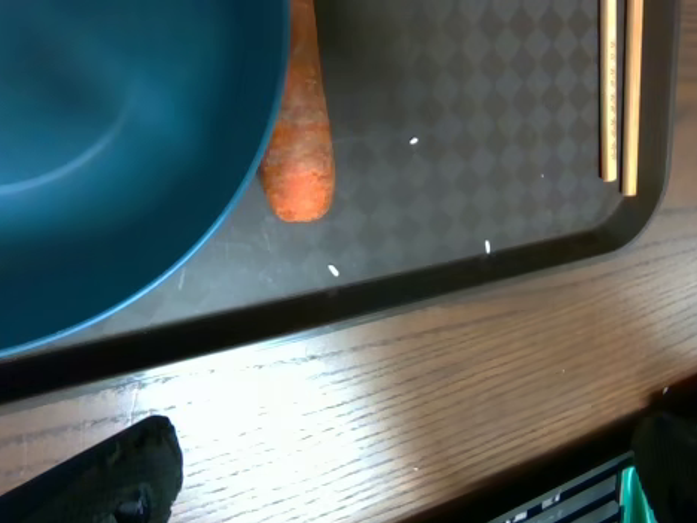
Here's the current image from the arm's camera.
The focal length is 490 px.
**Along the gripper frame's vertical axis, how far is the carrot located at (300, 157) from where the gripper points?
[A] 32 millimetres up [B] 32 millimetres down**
[A] 32 millimetres up

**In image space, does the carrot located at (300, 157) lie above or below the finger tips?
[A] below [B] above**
[B] above

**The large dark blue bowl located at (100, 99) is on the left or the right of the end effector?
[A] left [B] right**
[A] left

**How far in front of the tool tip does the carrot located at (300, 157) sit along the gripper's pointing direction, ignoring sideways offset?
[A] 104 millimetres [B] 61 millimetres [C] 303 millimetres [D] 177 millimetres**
[A] 104 millimetres

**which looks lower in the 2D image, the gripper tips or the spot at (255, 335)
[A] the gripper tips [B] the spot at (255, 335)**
[A] the gripper tips

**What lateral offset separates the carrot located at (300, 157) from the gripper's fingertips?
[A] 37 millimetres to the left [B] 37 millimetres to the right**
[A] 37 millimetres to the left

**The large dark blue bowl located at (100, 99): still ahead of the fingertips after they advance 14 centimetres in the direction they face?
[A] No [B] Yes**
[A] No

